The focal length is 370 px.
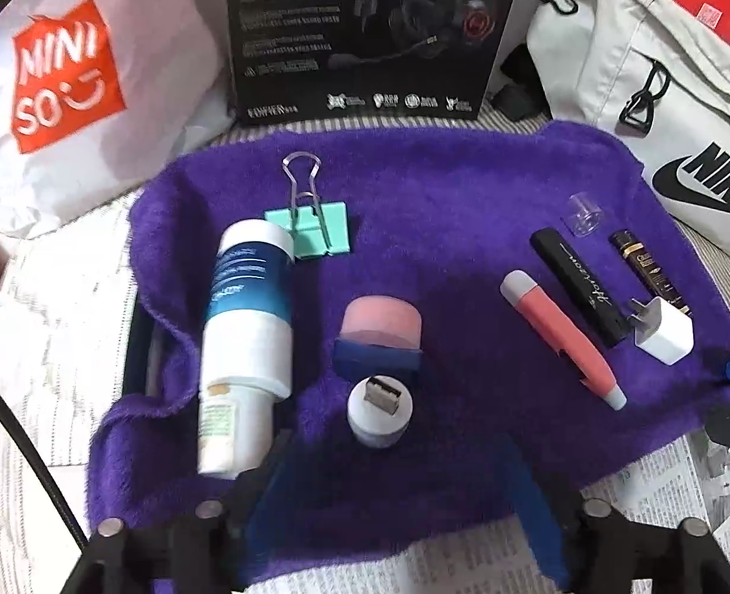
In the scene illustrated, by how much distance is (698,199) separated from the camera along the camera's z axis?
214mm

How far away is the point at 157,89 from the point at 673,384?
0.36m

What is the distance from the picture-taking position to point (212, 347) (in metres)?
0.13

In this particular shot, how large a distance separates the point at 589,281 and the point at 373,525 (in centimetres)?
16.7

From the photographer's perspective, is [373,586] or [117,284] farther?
[117,284]

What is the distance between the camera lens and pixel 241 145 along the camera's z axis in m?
0.20

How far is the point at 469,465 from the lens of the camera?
132 millimetres

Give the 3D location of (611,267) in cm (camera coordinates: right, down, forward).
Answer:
(15.9, -2.4, 19.9)

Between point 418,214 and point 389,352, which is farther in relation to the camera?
point 418,214

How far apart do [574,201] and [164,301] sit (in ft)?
0.78

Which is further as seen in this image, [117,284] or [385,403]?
[117,284]

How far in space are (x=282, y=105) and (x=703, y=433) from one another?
0.38m

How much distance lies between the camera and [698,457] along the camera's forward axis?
130 millimetres

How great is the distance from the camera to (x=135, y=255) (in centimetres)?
14.9

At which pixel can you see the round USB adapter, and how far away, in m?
(378, 410), 0.122 m

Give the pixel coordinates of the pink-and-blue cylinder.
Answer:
(381, 335)

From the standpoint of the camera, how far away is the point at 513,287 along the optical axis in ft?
0.56

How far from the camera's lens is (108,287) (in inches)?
7.36

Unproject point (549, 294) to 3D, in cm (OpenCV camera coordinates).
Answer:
(10.1, -0.3, 18.3)

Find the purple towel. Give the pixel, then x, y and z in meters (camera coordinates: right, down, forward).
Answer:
(456, 197), at (0.057, -0.065, 0.223)
